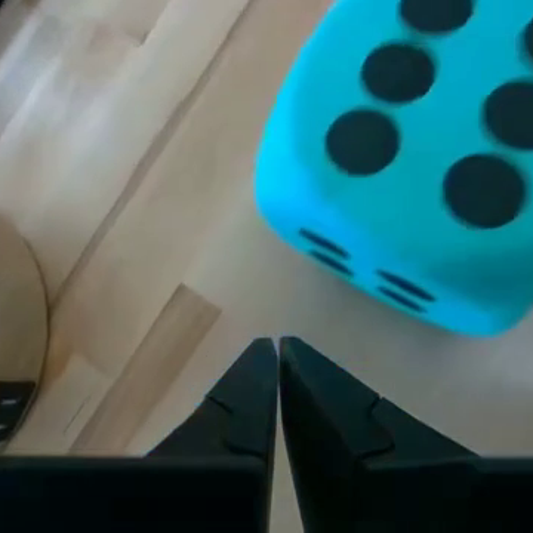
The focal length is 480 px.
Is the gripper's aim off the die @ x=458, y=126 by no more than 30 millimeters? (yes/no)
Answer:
no
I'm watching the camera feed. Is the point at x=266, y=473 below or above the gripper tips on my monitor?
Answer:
In the picture, the point at x=266, y=473 is below the gripper tips.
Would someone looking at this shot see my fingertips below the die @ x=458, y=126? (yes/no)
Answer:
Yes.
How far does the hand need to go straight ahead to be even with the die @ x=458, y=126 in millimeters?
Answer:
About 13 millimeters along the axis.
